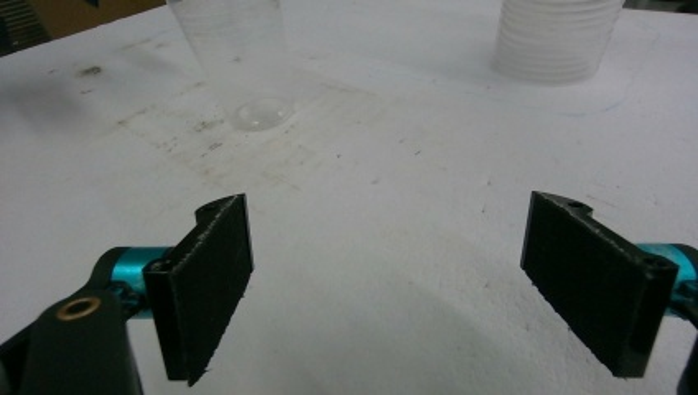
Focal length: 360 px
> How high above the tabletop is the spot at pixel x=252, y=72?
Approx. 1.6 inches.
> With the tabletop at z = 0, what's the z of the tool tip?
Approx. 1.5 inches.
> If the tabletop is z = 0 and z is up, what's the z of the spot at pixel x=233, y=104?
Approx. 0.8 inches.
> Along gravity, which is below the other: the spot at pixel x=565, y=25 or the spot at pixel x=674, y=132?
The spot at pixel x=674, y=132.
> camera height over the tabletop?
Approx. 4.7 inches.
